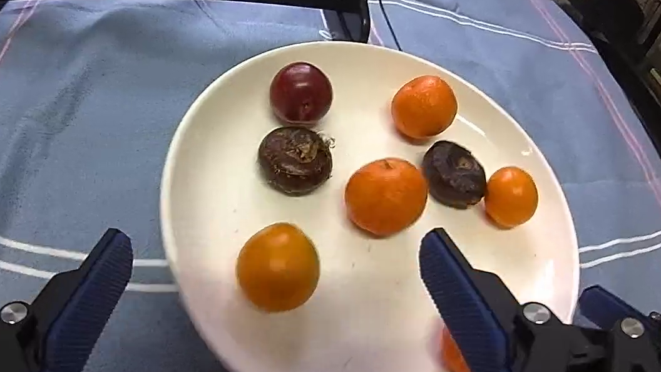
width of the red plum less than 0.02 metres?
no

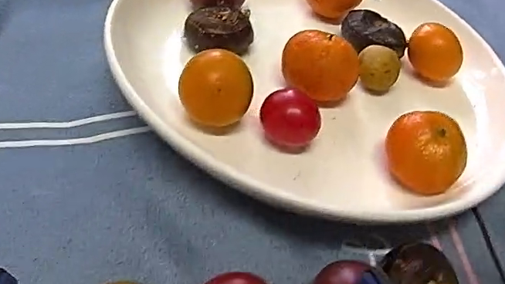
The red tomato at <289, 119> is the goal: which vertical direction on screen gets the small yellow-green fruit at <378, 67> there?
down

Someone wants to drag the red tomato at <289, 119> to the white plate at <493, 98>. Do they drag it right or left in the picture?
right

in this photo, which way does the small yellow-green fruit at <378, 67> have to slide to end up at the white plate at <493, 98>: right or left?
right

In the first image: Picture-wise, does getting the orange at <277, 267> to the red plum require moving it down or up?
up

